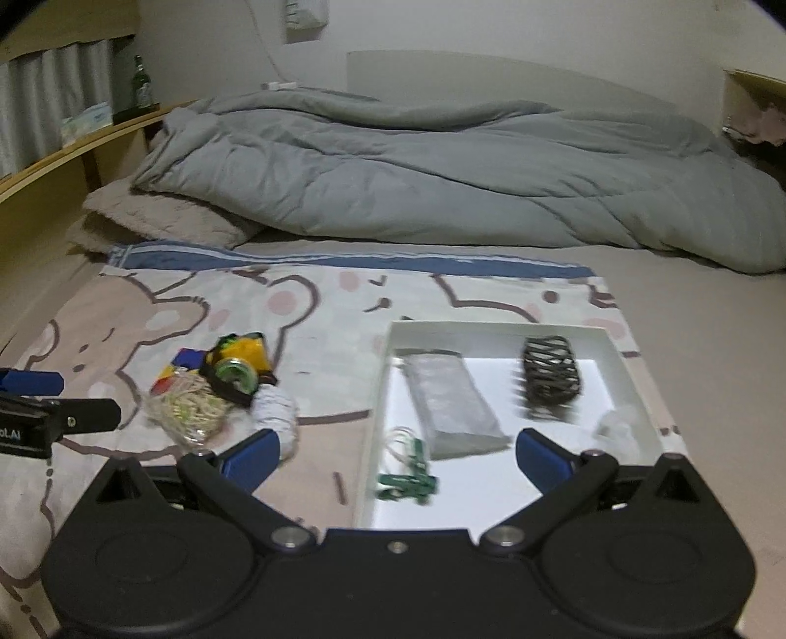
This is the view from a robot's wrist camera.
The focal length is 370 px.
1. Direction check: does moving the white tray at (579, 442) to the grey packet mean going left or right in the image?
Left.
2. where is the green peg at (405, 483) relative to the white wad at (619, 428) in camera left/right, up/down, forward/back terms? (Unit: centimeters)
Left: 20.9 centimetres, then down: 3.5 centimetres, then back: 1.2 centimetres.
3. Looking at the gripper camera image, is the grey packet wider than 3 centimetres?
Yep.
